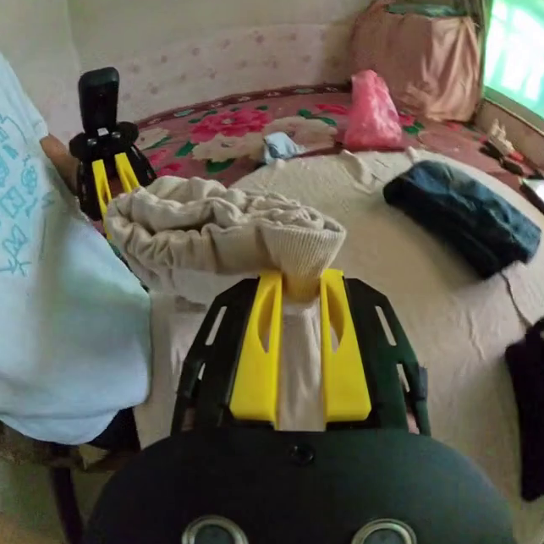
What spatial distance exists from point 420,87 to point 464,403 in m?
1.998

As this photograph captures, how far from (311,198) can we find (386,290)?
330 mm

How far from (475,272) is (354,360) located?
0.571m

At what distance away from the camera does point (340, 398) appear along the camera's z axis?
2.39 inches

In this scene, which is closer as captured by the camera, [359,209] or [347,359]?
[347,359]

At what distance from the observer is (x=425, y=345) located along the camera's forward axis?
1.191ft

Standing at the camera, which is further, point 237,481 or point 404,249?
point 404,249

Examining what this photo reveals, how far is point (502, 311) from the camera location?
0.359 metres

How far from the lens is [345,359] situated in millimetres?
71

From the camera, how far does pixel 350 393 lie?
0.202ft

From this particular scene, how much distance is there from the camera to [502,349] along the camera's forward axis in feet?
1.037

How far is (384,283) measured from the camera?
451 millimetres

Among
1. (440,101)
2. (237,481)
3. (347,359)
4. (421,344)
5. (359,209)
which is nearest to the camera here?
(237,481)

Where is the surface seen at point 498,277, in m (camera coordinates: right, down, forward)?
(0.543, 0.010, 0.405)

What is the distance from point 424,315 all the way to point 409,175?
0.349 meters

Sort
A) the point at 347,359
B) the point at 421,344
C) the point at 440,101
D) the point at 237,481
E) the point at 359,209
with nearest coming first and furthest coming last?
1. the point at 237,481
2. the point at 347,359
3. the point at 421,344
4. the point at 359,209
5. the point at 440,101

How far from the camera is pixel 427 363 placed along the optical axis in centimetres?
34.4

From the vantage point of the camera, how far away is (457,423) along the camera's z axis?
10.67 inches

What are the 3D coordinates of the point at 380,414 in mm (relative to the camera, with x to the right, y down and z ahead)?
(30, 40, 55)

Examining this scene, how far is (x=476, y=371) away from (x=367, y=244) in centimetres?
36.0

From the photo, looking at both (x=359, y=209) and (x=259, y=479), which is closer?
(x=259, y=479)

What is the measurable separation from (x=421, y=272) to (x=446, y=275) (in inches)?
2.45

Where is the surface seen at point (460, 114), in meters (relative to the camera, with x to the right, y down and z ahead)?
(1.423, -1.240, 1.214)
